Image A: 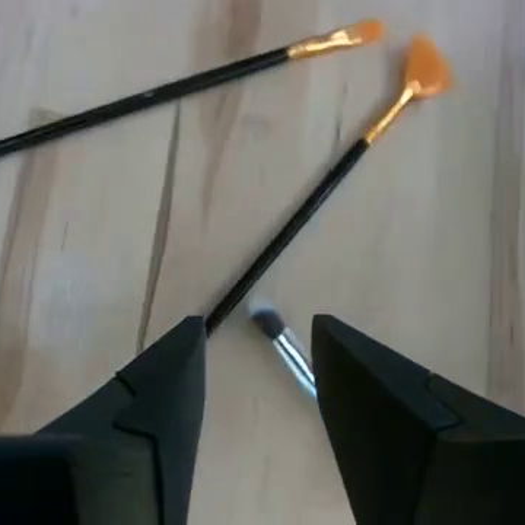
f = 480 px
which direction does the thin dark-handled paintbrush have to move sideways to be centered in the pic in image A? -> left
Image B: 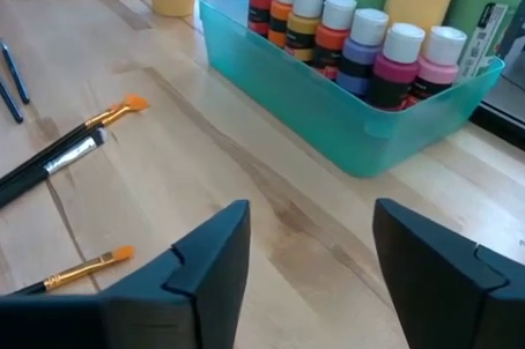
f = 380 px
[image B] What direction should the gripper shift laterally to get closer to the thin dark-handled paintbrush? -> left
